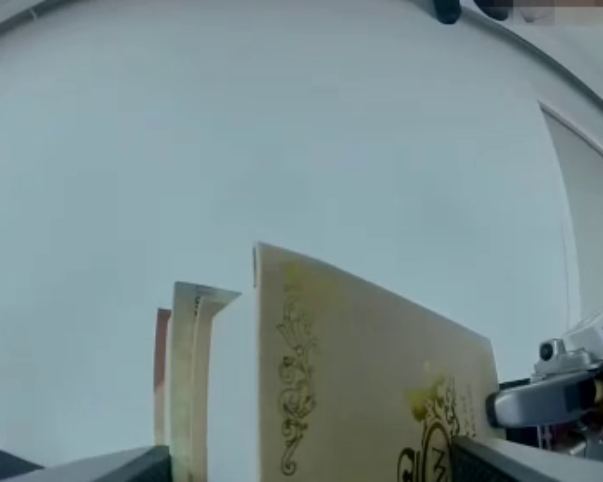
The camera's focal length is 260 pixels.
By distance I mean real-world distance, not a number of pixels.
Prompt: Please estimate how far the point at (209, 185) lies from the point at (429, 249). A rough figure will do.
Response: 593 millimetres

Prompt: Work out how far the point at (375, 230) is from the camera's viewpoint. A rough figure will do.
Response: 662 millimetres

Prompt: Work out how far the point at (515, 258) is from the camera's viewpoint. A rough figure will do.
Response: 690 millimetres

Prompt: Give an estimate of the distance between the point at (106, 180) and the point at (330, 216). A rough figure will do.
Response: 621 millimetres

